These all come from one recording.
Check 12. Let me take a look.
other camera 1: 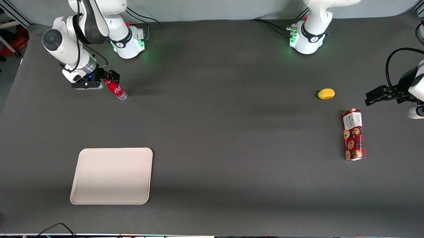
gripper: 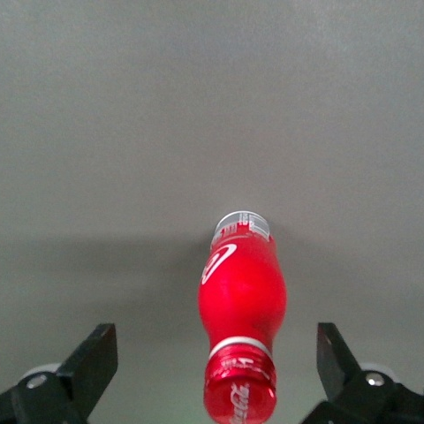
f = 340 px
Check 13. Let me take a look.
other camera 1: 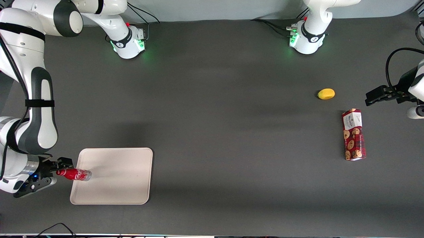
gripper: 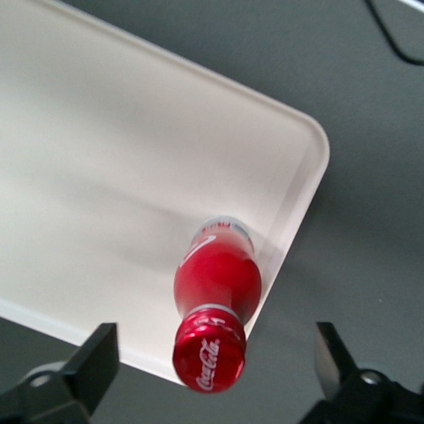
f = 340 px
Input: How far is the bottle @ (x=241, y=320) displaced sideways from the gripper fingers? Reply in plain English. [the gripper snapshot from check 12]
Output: 13 mm to the right, approximately.
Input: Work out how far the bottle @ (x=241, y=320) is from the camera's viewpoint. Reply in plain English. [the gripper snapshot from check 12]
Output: Around 161 mm.
